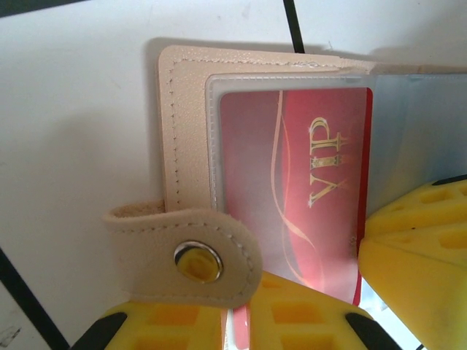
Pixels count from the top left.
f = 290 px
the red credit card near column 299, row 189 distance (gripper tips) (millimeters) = 36
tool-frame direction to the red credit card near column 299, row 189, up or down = up
